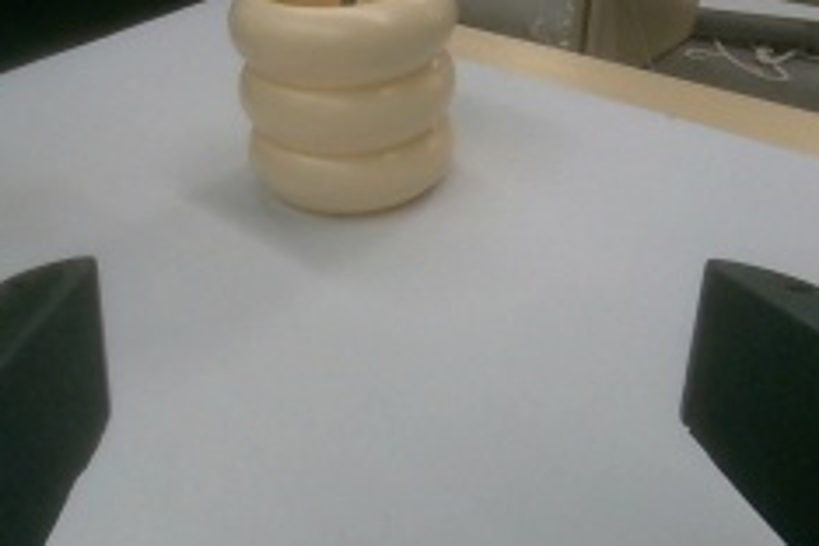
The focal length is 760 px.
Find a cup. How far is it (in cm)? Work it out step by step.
Pixel: (341, 82)
Endpoints: (239, 84), (453, 84)
Apparent span = 453 - 239 = 214 px
True span ≈ 9.8 cm
Distance = focal length · true span / apparent span = 760 · 9.8 / 214 = 34.8 cm
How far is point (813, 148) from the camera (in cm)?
42.4
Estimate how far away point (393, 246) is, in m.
0.35
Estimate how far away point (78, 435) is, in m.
0.09
